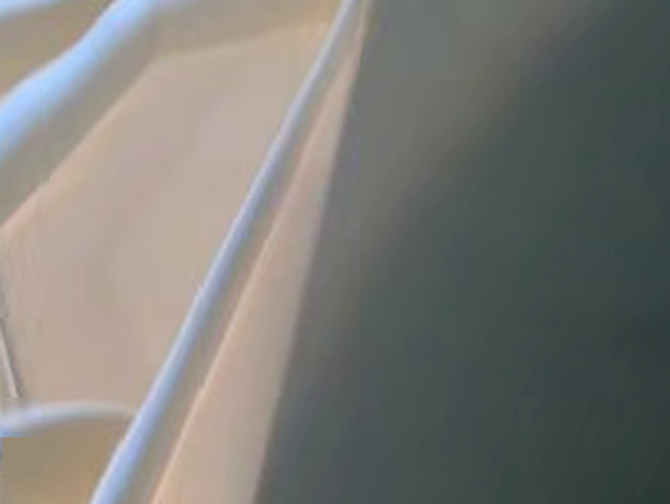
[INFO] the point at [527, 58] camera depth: 0.064 m
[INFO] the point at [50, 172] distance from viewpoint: 0.218 m
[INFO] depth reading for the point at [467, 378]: 0.054 m
